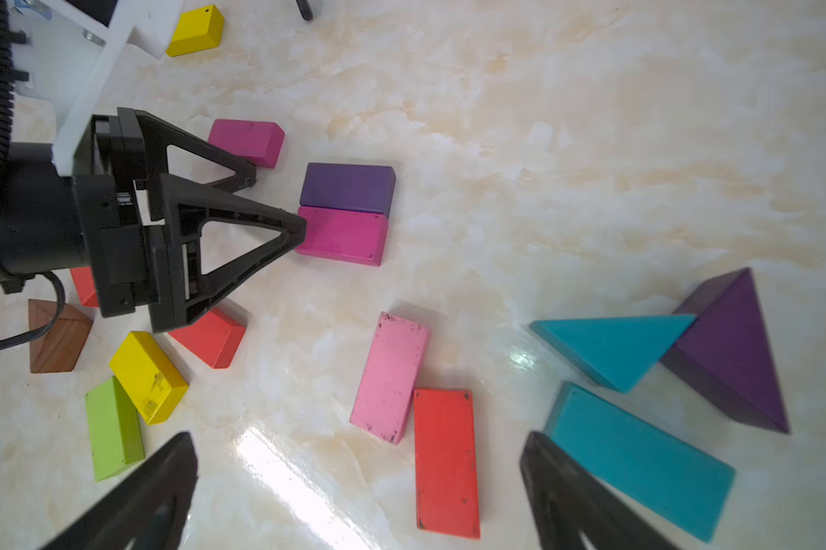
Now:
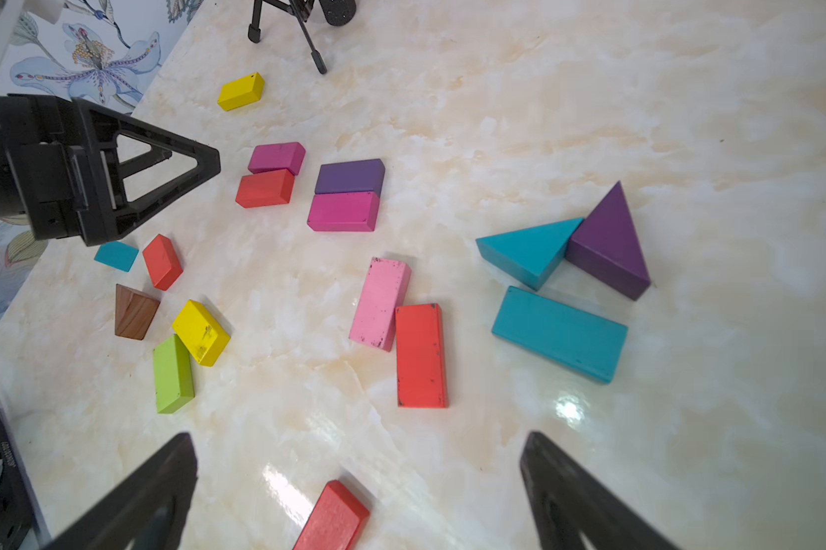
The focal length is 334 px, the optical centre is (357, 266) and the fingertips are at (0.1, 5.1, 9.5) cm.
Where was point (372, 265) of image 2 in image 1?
[382, 324]
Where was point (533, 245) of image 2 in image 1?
[622, 347]
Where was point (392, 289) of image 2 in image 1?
[410, 363]
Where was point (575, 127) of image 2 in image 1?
[663, 156]
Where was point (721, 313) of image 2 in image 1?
out of view
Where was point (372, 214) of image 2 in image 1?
[379, 246]
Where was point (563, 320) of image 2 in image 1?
[646, 447]
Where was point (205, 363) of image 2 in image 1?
[156, 421]
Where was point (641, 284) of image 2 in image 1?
[768, 424]
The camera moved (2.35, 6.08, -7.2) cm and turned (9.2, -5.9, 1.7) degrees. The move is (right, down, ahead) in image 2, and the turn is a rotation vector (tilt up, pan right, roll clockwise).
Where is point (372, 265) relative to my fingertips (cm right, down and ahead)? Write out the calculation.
Same point in image 1: (382, 324)
Lens distortion: small
Corrected for the turn = (382, 324) rotated by (-9.2, 5.9, -1.7) degrees = (422, 381)
Parallax in y = 381 - 265 = 116 px
Pixels from centre = 381 - 266 = 115 px
Depth = (focal length · move down - pixels from centre · move ahead) / parallax = (334 · 6.08 - 115 · (-7.2)) / 116 = (2030.72 - (-828)) / 116 = 2858.72 / 116 = 24.6 cm
Right of the camera = (x - centre x) · depth / focal length = (372 - 357) · 24.6 / 334 = 1.1 cm
Down from the camera = (y - centre y) · depth / focal length = (265 - 266) · 24.6 / 334 = -0.1 cm
From the fingertips = (right, down, depth) - fingertips = (1.1, -0.1, 24.6) - (0.1, 5.1, 9.5) = (1.0, -5.2, 15.1) cm
Between the fingers? no
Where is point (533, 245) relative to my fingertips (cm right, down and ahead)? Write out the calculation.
Same point in image 1: (622, 347)
Lens distortion: small
Corrected for the turn = (622, 347) rotated by (-9.2, 5.9, -1.7) degrees = (705, 408)
Parallax in x = 705 - 533 = 172 px
Pixels from centre = 705 - 357 = 348 px
Depth = (focal length · move right - pixels from centre · move ahead) / parallax = (334 · 2.35 - 348 · (-7.2)) / 172 = (784.9 - (-2505.6)) / 172 = 3290.5 / 172 = 19.1 cm
Right of the camera = (x - centre x) · depth / focal length = (533 - 357) · 19.1 / 334 = 10.1 cm
Down from the camera = (y - centre y) · depth / focal length = (245 - 266) · 19.1 / 334 = -1.2 cm
From the fingertips = (right, down, depth) - fingertips = (10.1, -1.2, 19.1) - (0.1, 5.1, 9.5) = (10.0, -6.3, 9.6) cm
Between the fingers? no
